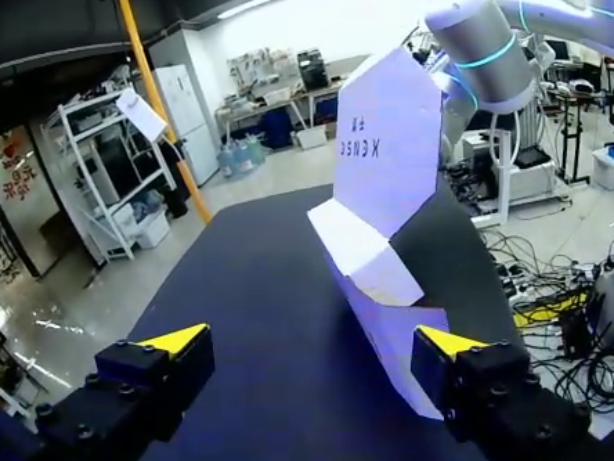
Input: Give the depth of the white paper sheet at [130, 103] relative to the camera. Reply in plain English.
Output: In this image, the depth of the white paper sheet at [130, 103] is roughly 90.1 centimeters.
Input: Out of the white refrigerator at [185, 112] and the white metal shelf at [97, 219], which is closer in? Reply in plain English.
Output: Comparing how far the white refrigerator at [185, 112] and the white metal shelf at [97, 219] are from the camera, the nearer is the white metal shelf.
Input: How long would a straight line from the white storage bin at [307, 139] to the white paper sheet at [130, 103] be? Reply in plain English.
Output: Measured point to point, the white storage bin at [307, 139] and the white paper sheet at [130, 103] are 327.9 centimeters apart.
